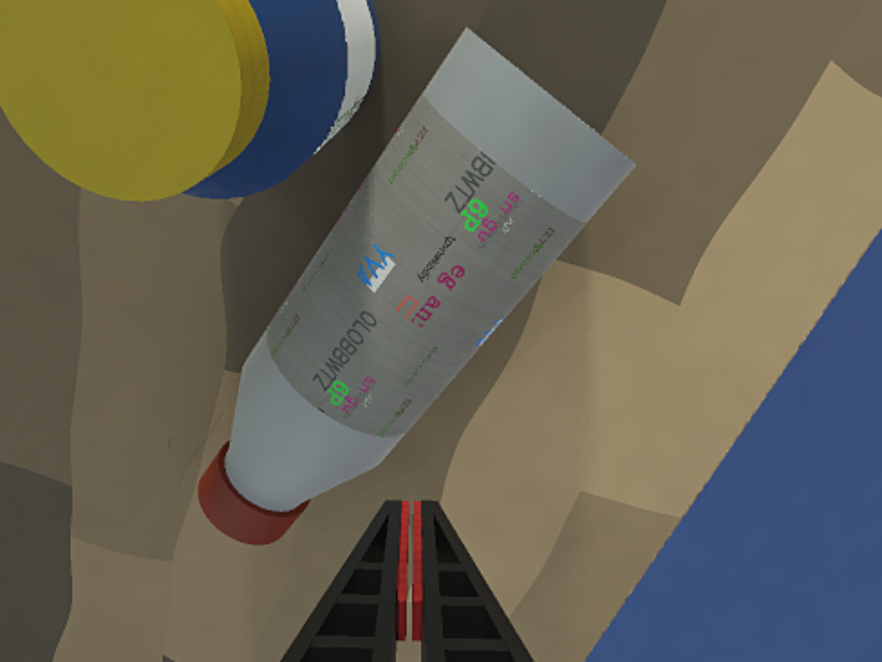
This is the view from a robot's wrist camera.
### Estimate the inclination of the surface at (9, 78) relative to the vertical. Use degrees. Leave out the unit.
90

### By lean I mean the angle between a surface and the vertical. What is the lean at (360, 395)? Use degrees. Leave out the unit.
84

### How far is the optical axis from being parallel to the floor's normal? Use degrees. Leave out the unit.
25

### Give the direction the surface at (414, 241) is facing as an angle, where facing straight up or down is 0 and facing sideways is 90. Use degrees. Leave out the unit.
21

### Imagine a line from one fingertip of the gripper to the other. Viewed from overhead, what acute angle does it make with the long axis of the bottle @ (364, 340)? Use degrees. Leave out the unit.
56

